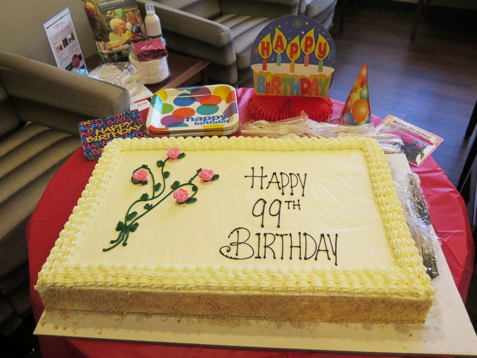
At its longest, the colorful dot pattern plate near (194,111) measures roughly 0.24 m.
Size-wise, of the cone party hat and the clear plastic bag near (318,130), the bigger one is the clear plastic bag.
